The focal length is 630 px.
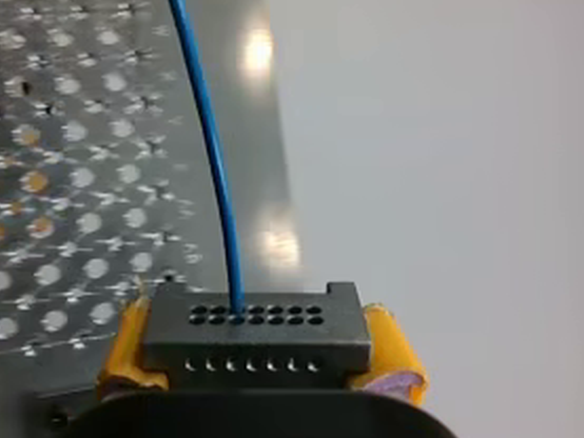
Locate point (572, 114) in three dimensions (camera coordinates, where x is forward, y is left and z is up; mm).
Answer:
(361, -152, 57)

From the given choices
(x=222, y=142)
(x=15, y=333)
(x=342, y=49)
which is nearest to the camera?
(x=15, y=333)

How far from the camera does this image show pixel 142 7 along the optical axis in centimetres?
27.7

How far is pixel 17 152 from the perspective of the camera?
0.26m

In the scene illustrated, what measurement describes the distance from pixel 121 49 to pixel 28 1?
0.04 metres

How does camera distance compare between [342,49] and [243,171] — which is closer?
[243,171]

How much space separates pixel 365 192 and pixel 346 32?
8.0 centimetres

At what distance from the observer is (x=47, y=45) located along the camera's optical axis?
0.868 ft

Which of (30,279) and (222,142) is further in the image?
(222,142)

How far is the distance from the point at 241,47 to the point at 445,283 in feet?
0.54

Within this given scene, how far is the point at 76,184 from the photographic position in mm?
268

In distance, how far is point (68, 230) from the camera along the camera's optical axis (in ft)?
0.87

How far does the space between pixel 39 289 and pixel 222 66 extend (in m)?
0.13

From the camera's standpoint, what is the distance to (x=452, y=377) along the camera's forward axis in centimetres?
35.0

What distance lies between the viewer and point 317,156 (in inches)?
12.55

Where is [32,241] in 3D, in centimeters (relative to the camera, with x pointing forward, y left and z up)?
(26.2, 11.0, -0.9)

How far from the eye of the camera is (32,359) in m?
0.26

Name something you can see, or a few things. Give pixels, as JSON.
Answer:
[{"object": "connector", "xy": [256, 327]}]
